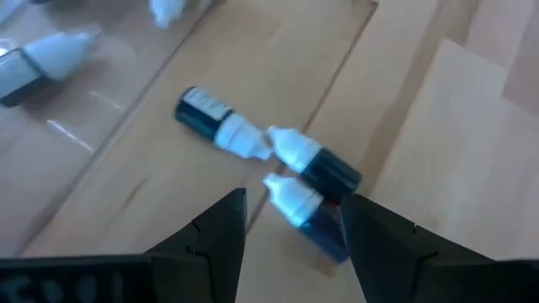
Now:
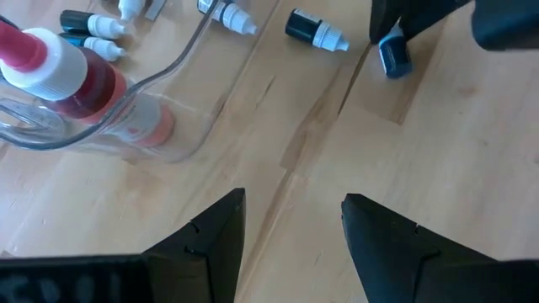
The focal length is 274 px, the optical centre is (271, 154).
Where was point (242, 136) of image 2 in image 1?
hidden
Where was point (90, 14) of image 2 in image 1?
out of view
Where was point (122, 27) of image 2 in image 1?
out of view
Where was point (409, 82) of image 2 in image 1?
hidden
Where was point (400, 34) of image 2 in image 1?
moved
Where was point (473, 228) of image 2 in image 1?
out of view
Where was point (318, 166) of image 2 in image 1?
out of view
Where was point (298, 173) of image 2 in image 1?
out of view
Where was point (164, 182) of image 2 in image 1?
out of view
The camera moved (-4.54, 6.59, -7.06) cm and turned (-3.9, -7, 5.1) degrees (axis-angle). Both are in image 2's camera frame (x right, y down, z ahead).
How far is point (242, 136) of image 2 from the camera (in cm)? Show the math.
Same point in image 1: hidden, so can't triangulate
Depth ≈ 20.0 cm
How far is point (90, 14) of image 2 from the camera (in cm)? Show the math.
Same point in image 1: out of view, so can't triangulate
Depth ≈ 21.4 cm
